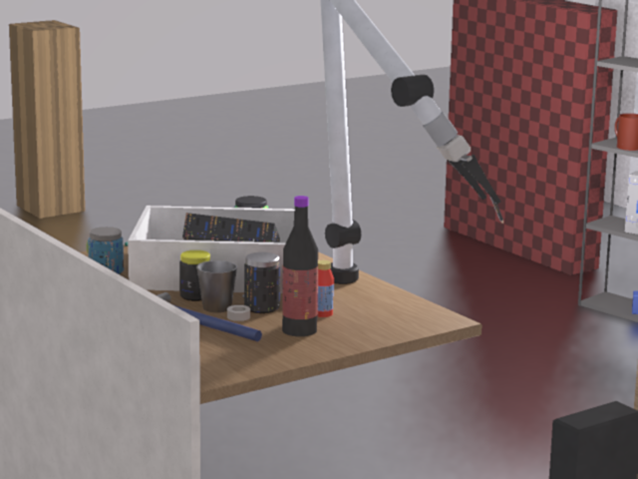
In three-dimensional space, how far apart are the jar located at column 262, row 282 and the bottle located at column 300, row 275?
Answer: 0.17 metres
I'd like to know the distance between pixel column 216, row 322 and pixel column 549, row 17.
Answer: 2.69 metres
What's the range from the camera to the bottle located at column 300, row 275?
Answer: 3.25 metres
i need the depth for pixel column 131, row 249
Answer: 3.55 metres
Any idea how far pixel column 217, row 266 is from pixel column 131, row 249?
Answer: 0.22 metres
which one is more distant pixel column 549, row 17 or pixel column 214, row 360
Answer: pixel column 549, row 17
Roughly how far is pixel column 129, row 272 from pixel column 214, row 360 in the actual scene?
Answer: 0.50 metres
